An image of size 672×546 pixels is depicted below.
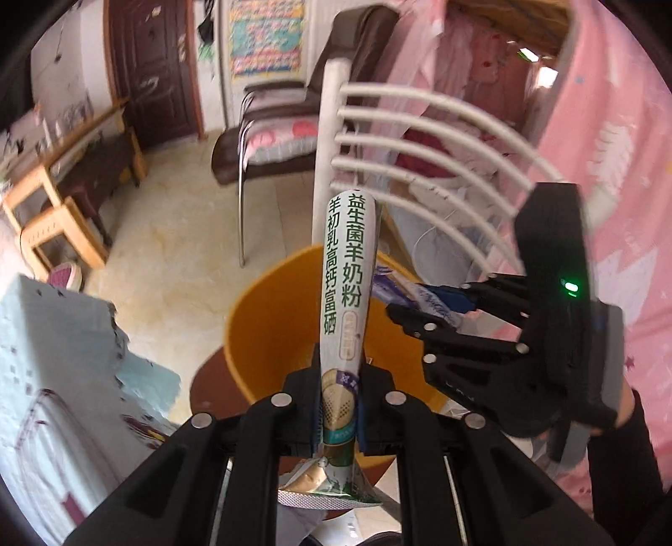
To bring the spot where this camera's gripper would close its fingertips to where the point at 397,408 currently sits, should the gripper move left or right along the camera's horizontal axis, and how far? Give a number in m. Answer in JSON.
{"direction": "right", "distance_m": 0.018}

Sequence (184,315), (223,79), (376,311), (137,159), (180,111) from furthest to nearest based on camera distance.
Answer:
(180,111), (137,159), (223,79), (184,315), (376,311)

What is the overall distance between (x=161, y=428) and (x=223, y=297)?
0.82 metres

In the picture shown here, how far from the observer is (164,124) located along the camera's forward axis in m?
1.67

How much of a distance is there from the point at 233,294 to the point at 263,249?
26.5 cm

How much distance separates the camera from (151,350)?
2.680 feet

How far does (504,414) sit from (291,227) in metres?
1.25

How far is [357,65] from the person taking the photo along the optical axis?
24.42 inches

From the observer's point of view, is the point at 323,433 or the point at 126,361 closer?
the point at 323,433

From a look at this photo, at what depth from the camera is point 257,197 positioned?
4.527 ft

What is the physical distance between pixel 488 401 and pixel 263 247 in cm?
116.7

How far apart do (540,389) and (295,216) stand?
1319 millimetres

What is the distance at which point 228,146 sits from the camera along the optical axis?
0.90 metres

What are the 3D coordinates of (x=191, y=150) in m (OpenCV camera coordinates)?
(-1.298, -1.207, 1.794)

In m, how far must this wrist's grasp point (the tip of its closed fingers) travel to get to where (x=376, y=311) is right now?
0.24

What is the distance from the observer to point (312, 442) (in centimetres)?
6.4

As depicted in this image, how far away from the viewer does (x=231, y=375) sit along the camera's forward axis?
412 millimetres

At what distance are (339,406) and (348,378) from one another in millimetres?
11

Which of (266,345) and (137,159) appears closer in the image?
(266,345)

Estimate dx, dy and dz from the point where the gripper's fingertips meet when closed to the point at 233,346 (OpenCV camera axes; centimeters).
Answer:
(-10.1, 2.3, 10.1)

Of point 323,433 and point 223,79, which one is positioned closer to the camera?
point 323,433

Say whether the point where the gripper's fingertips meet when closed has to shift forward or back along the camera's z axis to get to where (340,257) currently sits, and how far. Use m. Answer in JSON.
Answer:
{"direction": "back", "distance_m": 0.036}

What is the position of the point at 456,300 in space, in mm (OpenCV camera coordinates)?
(89, 11, 179)

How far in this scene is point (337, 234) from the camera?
9.6 cm

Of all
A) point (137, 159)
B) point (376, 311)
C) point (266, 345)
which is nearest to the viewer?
point (266, 345)

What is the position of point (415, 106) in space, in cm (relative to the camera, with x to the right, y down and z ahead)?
(29.5, -68.2, 77.3)

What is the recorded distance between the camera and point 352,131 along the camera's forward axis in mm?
771
